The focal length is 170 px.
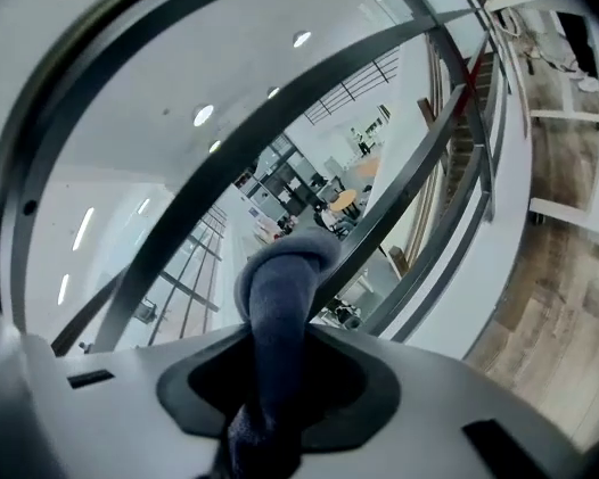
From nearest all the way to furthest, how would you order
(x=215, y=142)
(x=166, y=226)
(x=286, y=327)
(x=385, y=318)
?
(x=286, y=327)
(x=166, y=226)
(x=385, y=318)
(x=215, y=142)

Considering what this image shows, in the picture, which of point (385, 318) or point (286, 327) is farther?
point (385, 318)

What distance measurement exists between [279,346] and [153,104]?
436.2 centimetres

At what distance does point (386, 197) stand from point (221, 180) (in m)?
0.218

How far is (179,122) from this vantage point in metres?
3.207

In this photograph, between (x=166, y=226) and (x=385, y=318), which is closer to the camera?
(x=166, y=226)

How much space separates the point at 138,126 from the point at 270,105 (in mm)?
4244

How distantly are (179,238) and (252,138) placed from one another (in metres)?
0.119

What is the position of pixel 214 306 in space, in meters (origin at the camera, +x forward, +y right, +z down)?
(1.569, -0.861, 0.700)

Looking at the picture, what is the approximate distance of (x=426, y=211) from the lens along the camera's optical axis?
249.2 cm

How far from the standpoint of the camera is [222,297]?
1.710 metres

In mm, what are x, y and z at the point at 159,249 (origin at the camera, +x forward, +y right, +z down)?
(137, -136, 10)

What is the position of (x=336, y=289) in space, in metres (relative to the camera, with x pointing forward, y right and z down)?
(0.222, 0.049, 0.066)

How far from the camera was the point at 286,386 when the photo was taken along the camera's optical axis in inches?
3.19

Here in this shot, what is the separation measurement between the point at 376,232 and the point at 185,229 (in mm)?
225

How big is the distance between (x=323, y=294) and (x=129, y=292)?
23.8cm

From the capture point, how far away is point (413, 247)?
263.1 cm

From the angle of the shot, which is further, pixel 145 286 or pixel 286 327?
pixel 145 286

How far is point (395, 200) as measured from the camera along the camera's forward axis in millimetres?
225

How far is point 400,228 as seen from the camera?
249.6 cm

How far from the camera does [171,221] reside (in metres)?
0.134

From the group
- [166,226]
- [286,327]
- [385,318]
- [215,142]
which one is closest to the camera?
[286,327]

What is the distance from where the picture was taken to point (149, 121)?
91.91 inches
